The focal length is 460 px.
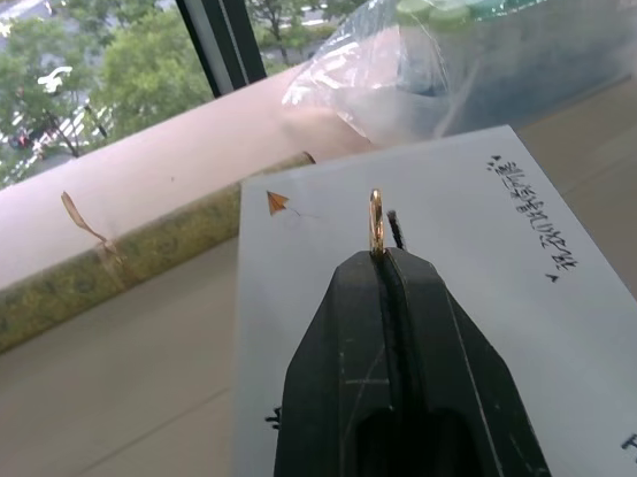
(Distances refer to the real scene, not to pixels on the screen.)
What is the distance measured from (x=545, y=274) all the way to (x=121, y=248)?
27.2 centimetres

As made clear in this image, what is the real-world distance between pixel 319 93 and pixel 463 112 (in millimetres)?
156

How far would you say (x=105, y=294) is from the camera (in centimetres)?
32.2

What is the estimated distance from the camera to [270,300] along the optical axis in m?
0.138

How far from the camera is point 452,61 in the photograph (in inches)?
13.76

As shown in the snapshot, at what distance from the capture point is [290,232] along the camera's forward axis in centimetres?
15.9

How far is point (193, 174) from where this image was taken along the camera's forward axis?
16.55 inches

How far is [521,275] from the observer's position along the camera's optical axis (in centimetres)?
13.8

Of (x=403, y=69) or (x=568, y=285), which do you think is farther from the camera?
(x=403, y=69)

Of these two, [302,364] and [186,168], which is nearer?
[302,364]

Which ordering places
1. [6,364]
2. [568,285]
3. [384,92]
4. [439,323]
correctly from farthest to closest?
[384,92] > [6,364] > [568,285] > [439,323]

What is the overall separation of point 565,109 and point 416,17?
0.536 feet

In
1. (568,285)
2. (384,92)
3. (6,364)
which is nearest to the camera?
(568,285)

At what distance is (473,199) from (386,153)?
4.2 cm

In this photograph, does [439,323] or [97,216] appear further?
[97,216]

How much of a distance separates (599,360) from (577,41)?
1.097 ft

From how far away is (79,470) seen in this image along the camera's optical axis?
0.254 metres

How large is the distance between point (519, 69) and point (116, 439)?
0.381 meters

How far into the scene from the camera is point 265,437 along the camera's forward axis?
4.24 inches

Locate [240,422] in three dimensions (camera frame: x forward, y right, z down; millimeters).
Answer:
(112, -19, 45)

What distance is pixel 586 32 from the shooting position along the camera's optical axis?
0.352 m

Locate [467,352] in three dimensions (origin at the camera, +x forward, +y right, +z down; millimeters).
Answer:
(64, 21, 16)

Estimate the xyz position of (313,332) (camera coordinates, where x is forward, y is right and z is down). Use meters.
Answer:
(0.073, -0.001, 0.015)
